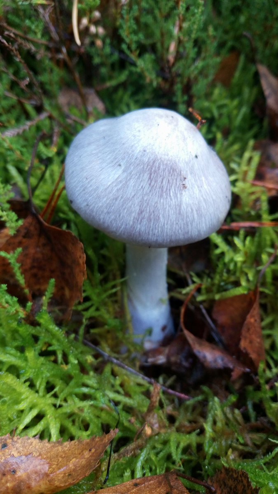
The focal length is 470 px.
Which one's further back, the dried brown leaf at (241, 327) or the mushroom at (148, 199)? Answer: Probably the dried brown leaf.
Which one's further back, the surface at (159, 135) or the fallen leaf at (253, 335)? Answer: Probably the fallen leaf at (253, 335).
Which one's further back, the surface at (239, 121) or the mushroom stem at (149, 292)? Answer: Probably the surface at (239, 121).
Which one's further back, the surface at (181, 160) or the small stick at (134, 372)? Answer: Probably the small stick at (134, 372).
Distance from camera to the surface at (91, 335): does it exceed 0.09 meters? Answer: Yep.
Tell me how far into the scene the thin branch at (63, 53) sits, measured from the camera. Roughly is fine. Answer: It's roughly 20 centimeters from the lens.
